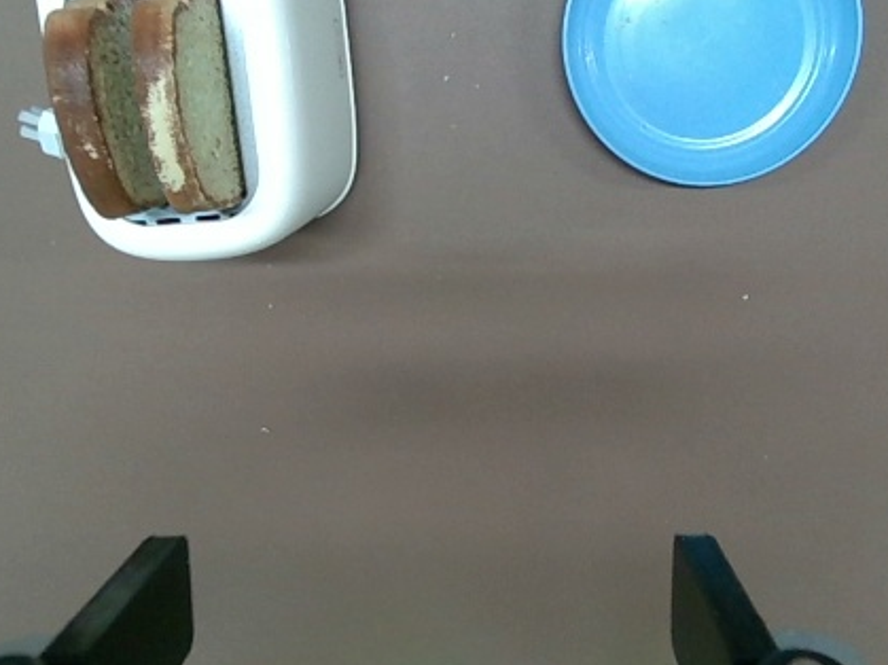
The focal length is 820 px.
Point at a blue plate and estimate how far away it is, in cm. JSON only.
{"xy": [713, 18], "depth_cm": 55.6}
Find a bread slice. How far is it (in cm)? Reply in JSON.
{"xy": [174, 24], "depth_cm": 36.2}
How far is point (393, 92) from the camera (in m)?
0.58
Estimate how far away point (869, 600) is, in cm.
65.6
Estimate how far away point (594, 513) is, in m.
0.65
